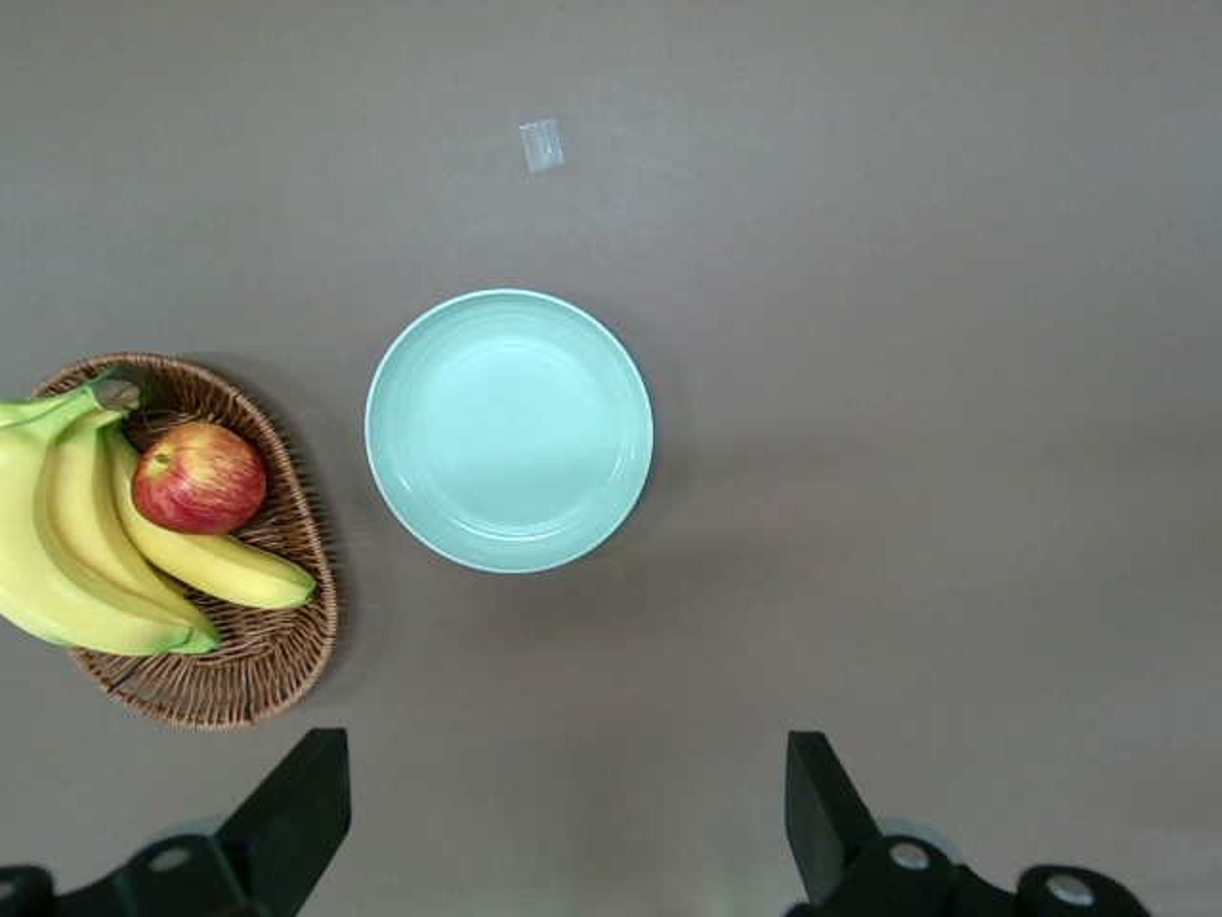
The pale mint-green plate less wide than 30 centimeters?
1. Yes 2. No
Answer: 1
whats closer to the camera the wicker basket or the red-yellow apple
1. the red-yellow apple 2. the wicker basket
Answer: 1
